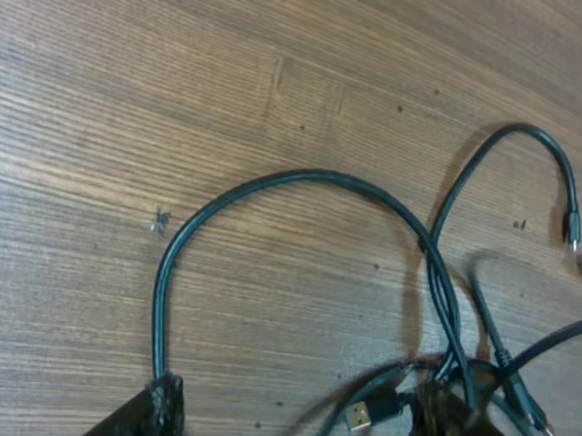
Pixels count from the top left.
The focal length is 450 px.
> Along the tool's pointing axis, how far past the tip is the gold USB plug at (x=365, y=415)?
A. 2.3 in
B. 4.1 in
B
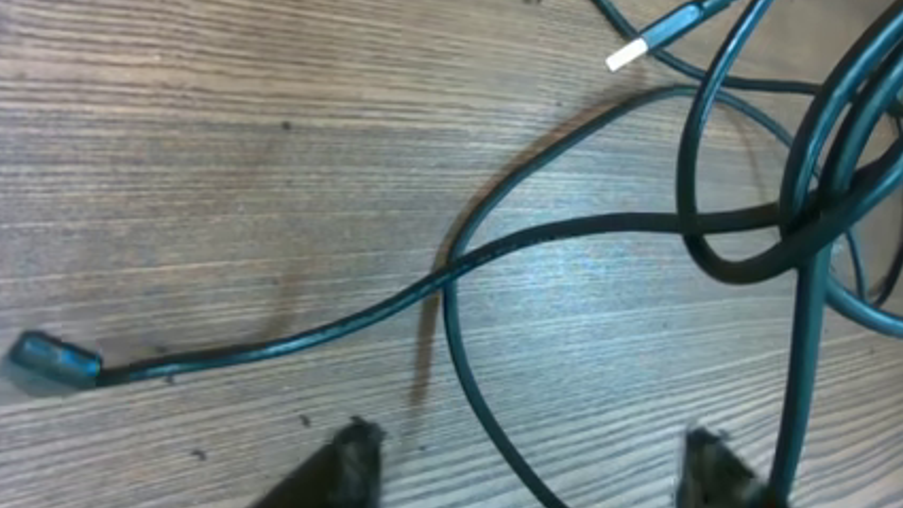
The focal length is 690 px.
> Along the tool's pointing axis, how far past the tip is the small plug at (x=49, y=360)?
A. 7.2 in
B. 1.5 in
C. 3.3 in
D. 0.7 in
C
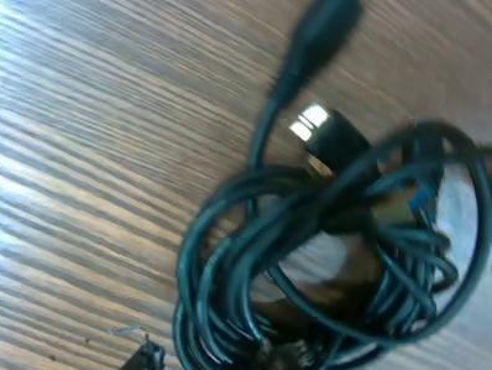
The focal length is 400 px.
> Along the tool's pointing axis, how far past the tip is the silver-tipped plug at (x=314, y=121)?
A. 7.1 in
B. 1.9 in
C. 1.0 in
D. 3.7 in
D
